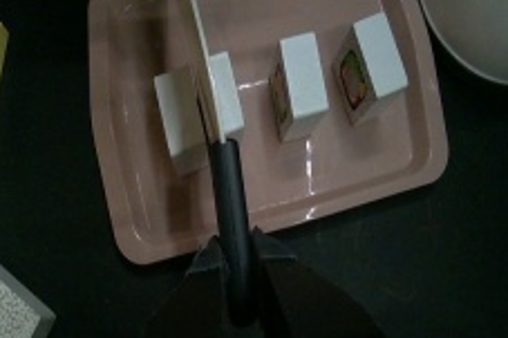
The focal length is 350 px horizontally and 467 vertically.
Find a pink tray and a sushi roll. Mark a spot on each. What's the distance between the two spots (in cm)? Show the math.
Pink tray: pixel (280, 213), depth ~ 22.6 cm
Sushi roll: pixel (180, 117), depth ~ 19.8 cm
Difference in the image plane ~ 7.3 cm
Depth difference = 22.6 - 19.8 = 2.8 cm
Straight-line distance = sqrt(difference in the image plane**2 + depth difference**2) = sqrt(7.3**2 + 2.8**2) = 7.8 cm
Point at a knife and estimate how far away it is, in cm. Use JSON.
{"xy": [224, 175], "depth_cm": 12.4}
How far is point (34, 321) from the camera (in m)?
0.198
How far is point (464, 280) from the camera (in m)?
0.231
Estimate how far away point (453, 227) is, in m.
0.237
